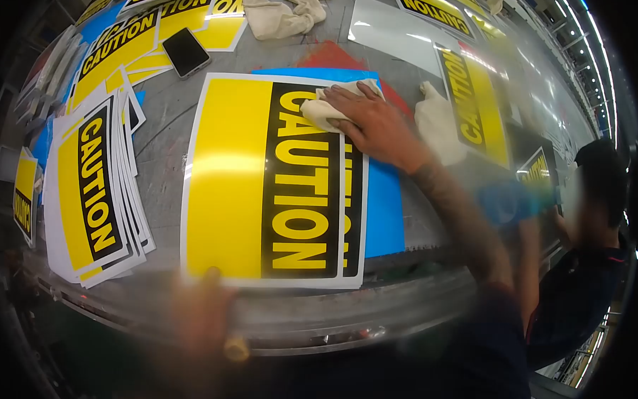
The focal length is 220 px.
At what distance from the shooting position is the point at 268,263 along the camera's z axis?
307 millimetres

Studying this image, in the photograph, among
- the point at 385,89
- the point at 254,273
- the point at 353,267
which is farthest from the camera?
the point at 385,89

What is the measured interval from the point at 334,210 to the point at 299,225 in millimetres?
58

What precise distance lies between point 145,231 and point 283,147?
0.925 ft

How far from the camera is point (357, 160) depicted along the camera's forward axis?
34.9cm

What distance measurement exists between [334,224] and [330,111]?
0.17 metres

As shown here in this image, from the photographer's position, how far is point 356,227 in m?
0.34

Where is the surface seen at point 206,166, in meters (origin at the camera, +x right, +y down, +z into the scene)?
(-0.167, -0.049, 0.290)

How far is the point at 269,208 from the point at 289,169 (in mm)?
66

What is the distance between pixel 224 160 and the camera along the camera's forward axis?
0.30 m

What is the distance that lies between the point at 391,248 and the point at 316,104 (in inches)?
10.48

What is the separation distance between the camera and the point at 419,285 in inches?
13.87

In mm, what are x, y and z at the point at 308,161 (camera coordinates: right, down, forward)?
(-16, -59, 335)

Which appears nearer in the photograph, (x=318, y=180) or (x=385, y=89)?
(x=318, y=180)

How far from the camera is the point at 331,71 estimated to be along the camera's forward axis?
36.3 centimetres

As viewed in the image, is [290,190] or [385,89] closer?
[290,190]

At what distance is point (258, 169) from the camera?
12.43 inches

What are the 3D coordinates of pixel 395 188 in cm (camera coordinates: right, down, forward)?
(13.1, -1.8, 36.0)

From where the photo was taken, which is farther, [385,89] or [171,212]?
[385,89]

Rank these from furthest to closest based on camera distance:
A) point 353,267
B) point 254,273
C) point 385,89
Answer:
1. point 385,89
2. point 353,267
3. point 254,273

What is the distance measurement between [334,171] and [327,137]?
0.06 metres

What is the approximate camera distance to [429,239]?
0.36 m

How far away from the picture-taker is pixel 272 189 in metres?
0.32
